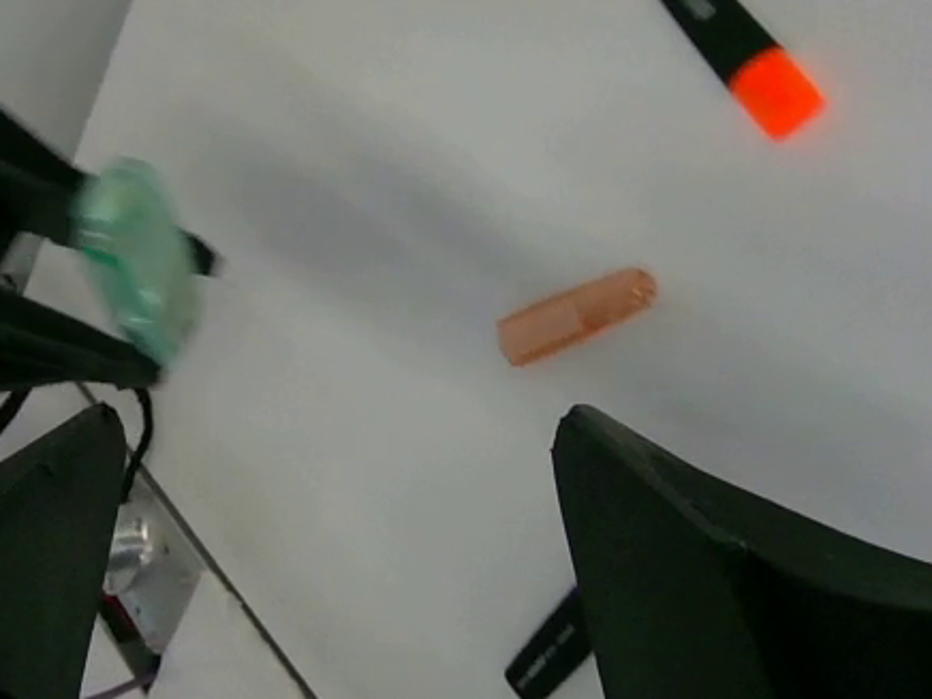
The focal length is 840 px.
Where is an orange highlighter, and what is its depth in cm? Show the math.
Pixel: (576, 315)
Edges: (500, 349), (653, 278)
Size in pixels = √((653 - 500)² + (349 - 278)²) = 169 px
Physical size ≈ 8.6 cm
Depth = focal length × physical size / size in pixels = 840 × 8.6 / 169 = 42.7 cm
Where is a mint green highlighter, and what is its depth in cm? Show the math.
Pixel: (137, 257)
Edges: (96, 174), (185, 342)
Size in pixels = √((185 - 96)² + (342 - 174)²) = 190 px
Physical size ≈ 4.9 cm
Depth = focal length × physical size / size in pixels = 840 × 4.9 / 190 = 21.7 cm
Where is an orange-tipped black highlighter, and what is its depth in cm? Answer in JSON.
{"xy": [740, 43], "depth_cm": 37.5}
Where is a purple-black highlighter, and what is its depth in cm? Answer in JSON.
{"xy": [544, 648], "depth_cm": 41.2}
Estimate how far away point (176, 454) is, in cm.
64.0
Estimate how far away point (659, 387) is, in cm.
40.0
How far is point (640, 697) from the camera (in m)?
0.11
